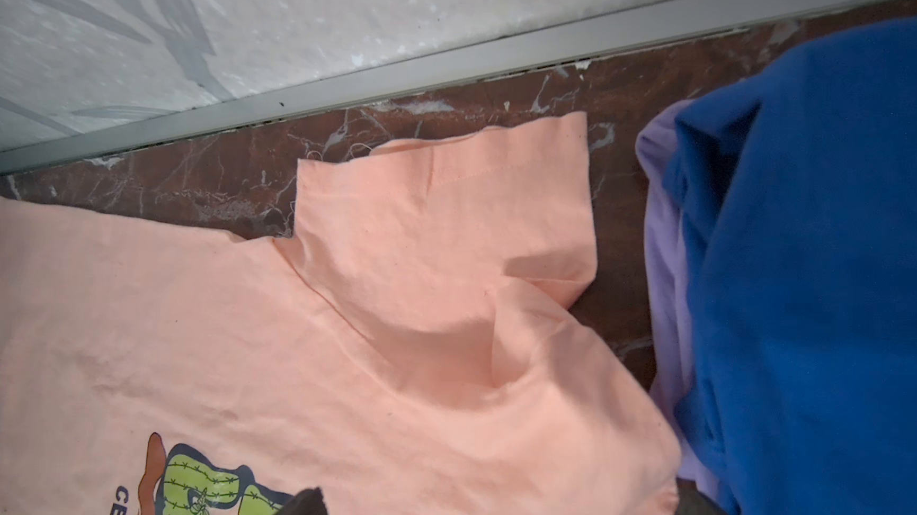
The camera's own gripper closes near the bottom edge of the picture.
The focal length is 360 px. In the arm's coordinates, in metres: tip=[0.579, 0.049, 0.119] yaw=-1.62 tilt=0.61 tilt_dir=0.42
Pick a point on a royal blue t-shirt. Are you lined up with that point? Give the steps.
Royal blue t-shirt: pixel (842, 174)
Going straight down, the gripper lands at: (551, 414)
Error right in the picture ≈ 0.097 m
Error up in the picture ≈ 0.086 m
Picture right, in the arm's axes = (cos(yaw), sin(yaw)) = (cos(-1.62), sin(-1.62)) = (-0.049, -0.999)
Picture up, in the arm's axes = (-sin(yaw), cos(yaw)) = (0.999, -0.049)
Move = error right × picture right + error up × picture up = 0.097 × (-0.049, -0.999) + 0.086 × (0.999, -0.049) = (0.081, -0.101) m
New position = tip + move = (0.579, 0.049) + (0.081, -0.101) = (0.660, -0.052) m
Length of the move = √(0.081² + (-0.101)²) = 0.129 m
Lined up (within 0.02 m)? 0.129 ≥ 0.02, so no
